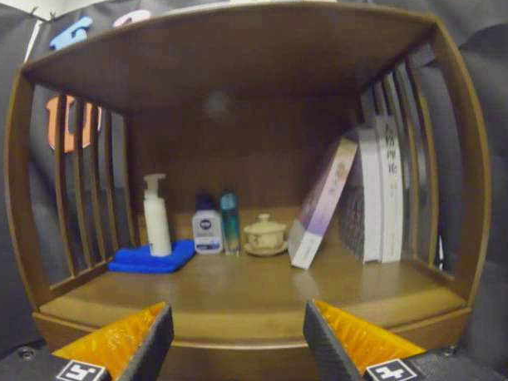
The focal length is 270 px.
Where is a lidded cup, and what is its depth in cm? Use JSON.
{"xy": [266, 236], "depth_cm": 48.8}
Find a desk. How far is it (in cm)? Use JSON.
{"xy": [244, 300], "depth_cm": 32.2}
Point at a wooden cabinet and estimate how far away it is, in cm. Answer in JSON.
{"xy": [244, 53], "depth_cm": 32.1}
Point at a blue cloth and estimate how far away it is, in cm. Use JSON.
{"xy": [147, 262], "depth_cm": 44.3}
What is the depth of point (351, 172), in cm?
43.5
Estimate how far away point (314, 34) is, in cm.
26.3
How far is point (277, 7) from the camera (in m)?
0.205
